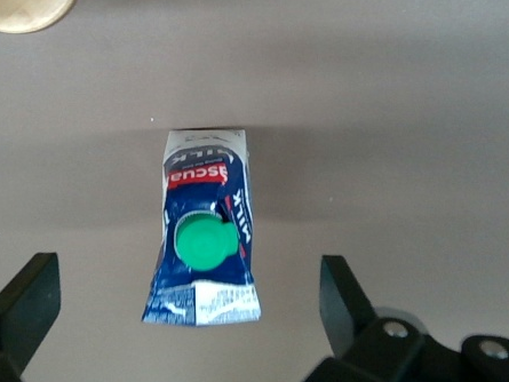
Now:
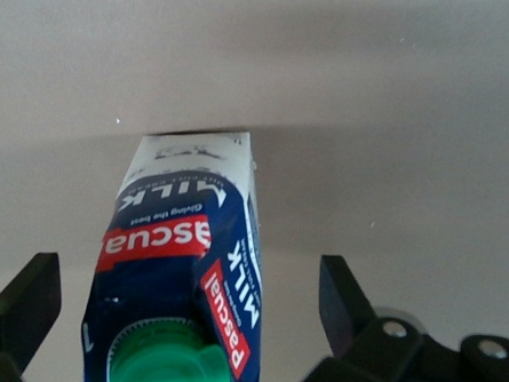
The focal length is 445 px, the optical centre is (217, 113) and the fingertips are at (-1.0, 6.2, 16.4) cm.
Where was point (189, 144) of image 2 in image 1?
[205, 134]
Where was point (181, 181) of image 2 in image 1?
[207, 149]
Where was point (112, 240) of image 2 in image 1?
[174, 175]
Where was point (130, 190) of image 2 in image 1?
[176, 155]
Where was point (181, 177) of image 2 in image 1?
[206, 148]
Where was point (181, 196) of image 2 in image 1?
[209, 156]
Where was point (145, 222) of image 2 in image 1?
[191, 167]
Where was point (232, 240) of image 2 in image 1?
[236, 187]
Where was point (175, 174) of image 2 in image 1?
[202, 147]
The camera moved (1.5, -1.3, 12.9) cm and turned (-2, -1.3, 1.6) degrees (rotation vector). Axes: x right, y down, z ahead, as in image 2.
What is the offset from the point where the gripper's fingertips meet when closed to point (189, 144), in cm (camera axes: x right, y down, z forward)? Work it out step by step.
In image 1: (205, 134)
Lens distortion: small
Corrected for the turn = (205, 134) rotated by (2, 1.3, -1.6) degrees = (215, 119)
Shift in x = 215 - 189 = 26 px
Pixels from centre = 215 - 217 = -2 px
Depth = (focal length * move right - pixels from centre * move ahead) / shift = (445 * 1.5 - (-2) * 12.9) / 26 = (667.5 - (-25.8)) / 26 = 693.3 / 26 = 26.7 cm
Right of the camera = (x - centre x) * depth / focal length = (189 - 217) * 26.7 / 445 = -1.7 cm
Down from the camera = (y - centre y) * depth / focal length = (144 - 113) * 26.7 / 445 = 1.9 cm
From the fingertips = (right, down, depth) - fingertips = (-1.7, 1.9, 26.7) - (-1.0, 6.2, 16.4) = (-0.7, -4.3, 10.3) cm
Would closing now pinch that exact spot? no
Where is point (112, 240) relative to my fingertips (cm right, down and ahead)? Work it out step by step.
In image 1: (174, 175)
Lens distortion: small
Corrected for the turn = (174, 175) rotated by (2, 1.3, -1.6) degrees = (186, 160)
Shift in y = 160 - 240 = -80 px
Pixels from centre = 160 - 113 = 47 px
Depth = (focal length * move down - pixels from centre * move ahead) / shift = (445 * (-1.3) - 47 * 12.9) / (-80) = (-578.5 - 606.3) / (-80) = -1184.8 / (-80) = 14.8 cm
Right of the camera = (x - centre x) * depth / focal length = (112 - 217) * 14.8 / 445 = -3.5 cm
Down from the camera = (y - centre y) * depth / focal length = (240 - 113) * 14.8 / 445 = 4.2 cm
From the fingertips = (right, down, depth) - fingertips = (-3.5, 4.2, 14.8) - (-1.0, 6.2, 16.4) = (-2.5, -2.0, -1.6) cm
Would closing now pinch that exact spot? no
